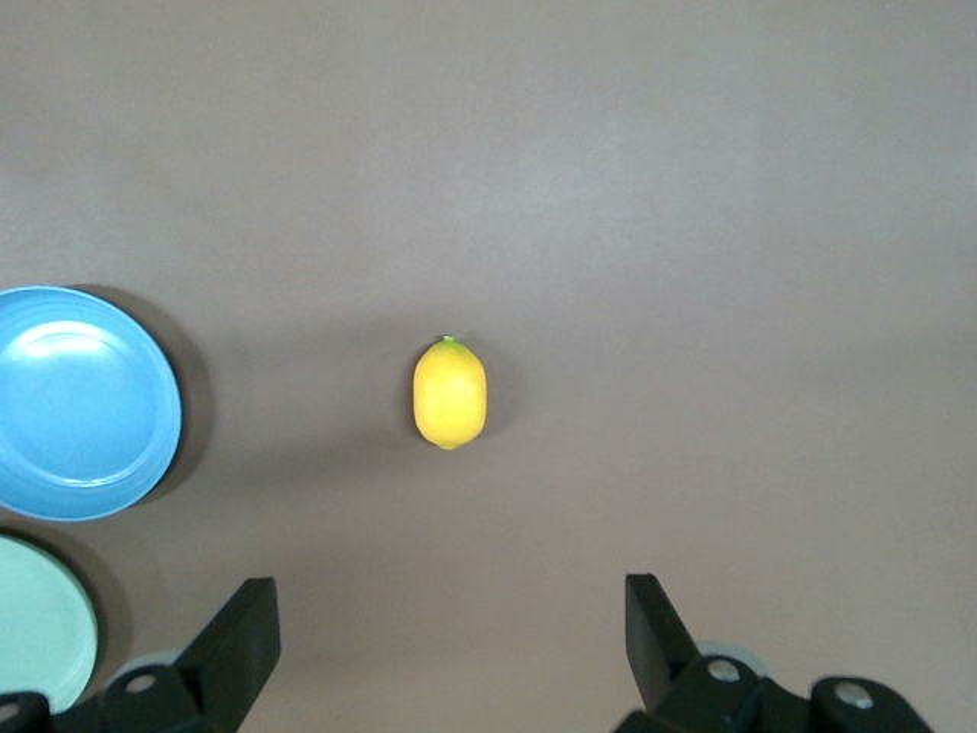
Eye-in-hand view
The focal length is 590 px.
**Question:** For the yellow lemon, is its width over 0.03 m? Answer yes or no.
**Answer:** yes

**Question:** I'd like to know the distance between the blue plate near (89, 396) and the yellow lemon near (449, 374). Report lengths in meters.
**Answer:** 0.313 m

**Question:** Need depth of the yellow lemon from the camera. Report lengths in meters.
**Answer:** 0.462 m

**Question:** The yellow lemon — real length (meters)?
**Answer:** 0.092 m

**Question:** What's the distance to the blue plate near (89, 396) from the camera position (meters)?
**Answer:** 0.499 m

